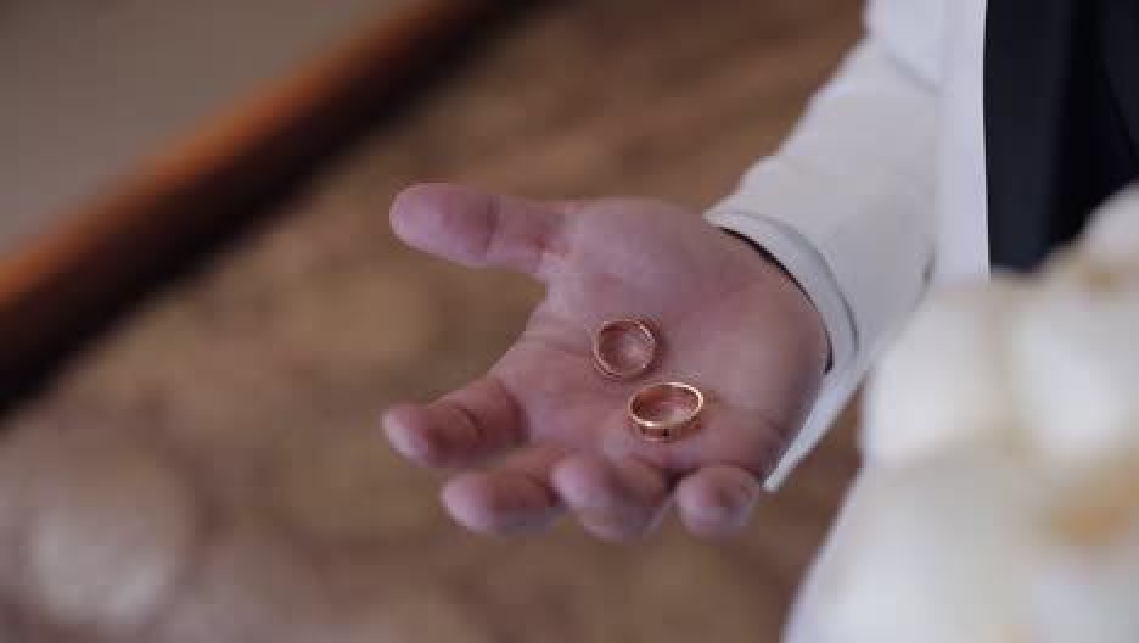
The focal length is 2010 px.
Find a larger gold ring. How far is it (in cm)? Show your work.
Pixel: (665, 410)
Endpoints: (629, 415), (702, 405)
Span in the image = sqrt((702 - 629)^2 + (415 - 405)^2) = 74 px
True span ≈ 2.2 cm
Depth = focal length * true span / span in the image = 2010 * 2.2 / 74 = 59.8 cm
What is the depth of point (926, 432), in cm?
36.6
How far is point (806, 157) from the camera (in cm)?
67.7
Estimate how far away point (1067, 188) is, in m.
0.57
